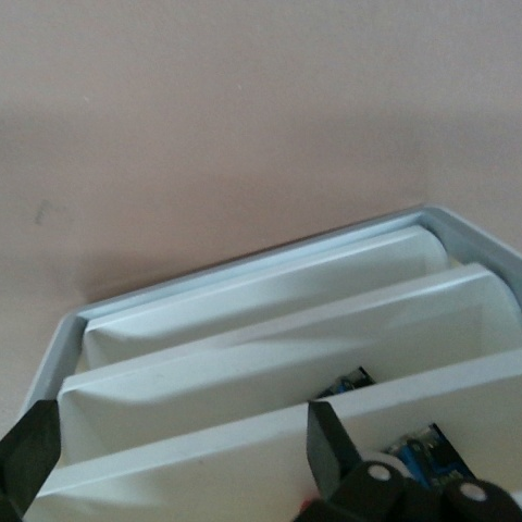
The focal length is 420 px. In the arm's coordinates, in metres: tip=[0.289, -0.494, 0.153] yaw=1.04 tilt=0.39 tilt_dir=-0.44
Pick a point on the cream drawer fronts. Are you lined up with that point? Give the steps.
Cream drawer fronts: at (294, 348)
Going straight down, the gripper lands at: (186, 248)
Error right in the image ≈ 0.061 m
Error up in the image ≈ -0.023 m
Image right, in the arm's axes = (cos(yaw), sin(yaw)) = (cos(1.04), sin(1.04)) = (0.506, 0.862)
Image up, in the arm's axes = (-sin(yaw), cos(yaw)) = (-0.862, 0.506)
Move = error right · image right + error up · image up = 0.061 · (0.506, 0.862) + (-0.023) · (-0.862, 0.506) = (0.051, 0.041) m
New position = tip + move = (0.289, -0.494) + (0.051, 0.041) = (0.340, -0.453) m
Distance to move = √(0.051² + 0.041²) = 0.065 m
Lined up (within 0.02 m)? 0.065 ≥ 0.02, so no
